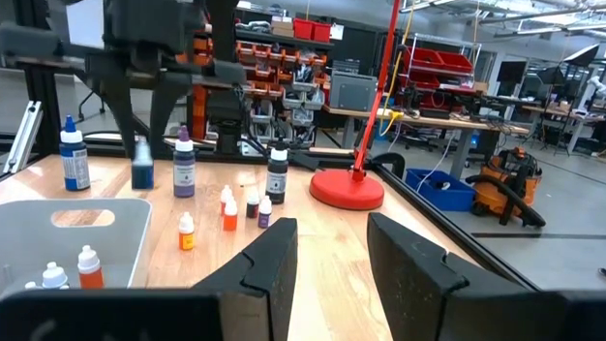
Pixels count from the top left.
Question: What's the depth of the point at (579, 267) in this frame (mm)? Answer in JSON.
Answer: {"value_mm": 2153}

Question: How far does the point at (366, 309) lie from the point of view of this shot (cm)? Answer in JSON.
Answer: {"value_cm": 32.8}

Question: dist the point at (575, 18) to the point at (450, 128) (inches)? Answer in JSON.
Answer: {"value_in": 165.5}

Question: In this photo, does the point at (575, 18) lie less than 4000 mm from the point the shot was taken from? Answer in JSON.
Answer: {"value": false}

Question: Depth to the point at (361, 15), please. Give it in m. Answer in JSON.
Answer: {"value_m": 4.893}

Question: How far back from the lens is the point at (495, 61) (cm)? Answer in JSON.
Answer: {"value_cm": 501.7}

